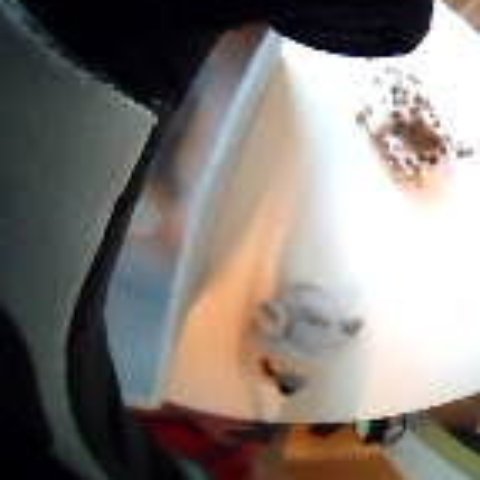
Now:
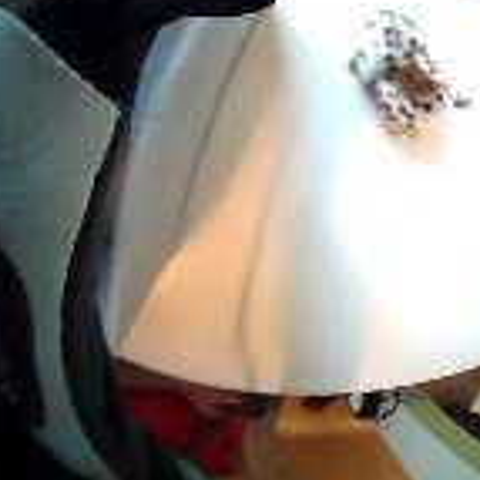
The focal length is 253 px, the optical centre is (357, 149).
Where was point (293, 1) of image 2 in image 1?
[302, 56]
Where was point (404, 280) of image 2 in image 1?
[408, 317]
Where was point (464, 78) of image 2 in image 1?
[465, 127]
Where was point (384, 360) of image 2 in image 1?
[389, 389]
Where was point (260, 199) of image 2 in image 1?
[274, 248]
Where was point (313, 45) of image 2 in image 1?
[322, 99]
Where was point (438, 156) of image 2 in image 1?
[442, 202]
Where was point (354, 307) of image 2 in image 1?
[361, 343]
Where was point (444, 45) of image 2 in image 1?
[444, 89]
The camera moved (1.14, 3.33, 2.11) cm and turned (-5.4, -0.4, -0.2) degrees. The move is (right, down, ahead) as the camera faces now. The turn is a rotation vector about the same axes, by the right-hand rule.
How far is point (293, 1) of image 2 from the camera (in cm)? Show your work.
Match in image 1: (302, 56)
Lens distortion: too large to triangulate
Depth ~ 28.9 cm
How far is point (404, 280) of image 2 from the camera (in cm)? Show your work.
Match in image 1: (408, 317)
Lens distortion: too large to triangulate
Depth ~ 34.0 cm
